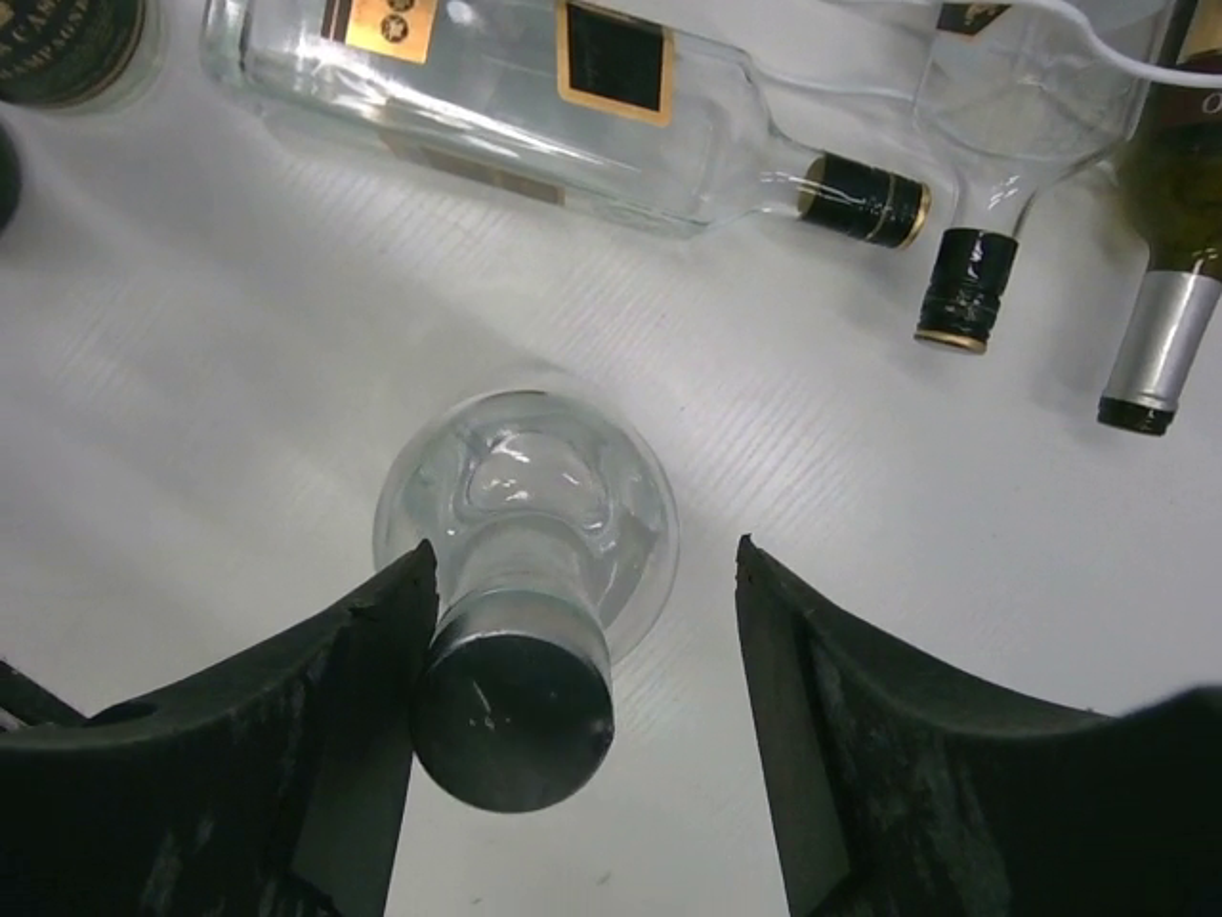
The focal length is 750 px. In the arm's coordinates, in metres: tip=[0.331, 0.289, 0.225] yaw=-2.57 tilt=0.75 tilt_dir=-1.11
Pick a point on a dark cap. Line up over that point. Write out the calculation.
Dark cap: pixel (514, 711)
Where the gripper would land: (585, 561)
Error right in the image ≈ -0.014 m
Error up in the image ≈ -0.014 m
Image right, in the arm's axes = (cos(yaw), sin(yaw)) = (cos(-2.57), sin(-2.57)) = (-0.841, -0.541)
Image up, in the arm's axes = (-sin(yaw), cos(yaw)) = (0.541, -0.841)
Move = error right · image right + error up · image up = -0.014 · (-0.841, -0.541) + (-0.014) · (0.541, -0.841) = (0.004, 0.019) m
Target = tip + move = (0.331, 0.289) + (0.004, 0.019) = (0.335, 0.308) m
Distance to move = √(0.004² + 0.019²) = 0.019 m
Lined up already (within 0.02 m)? 0.019 < 0.02, so yes
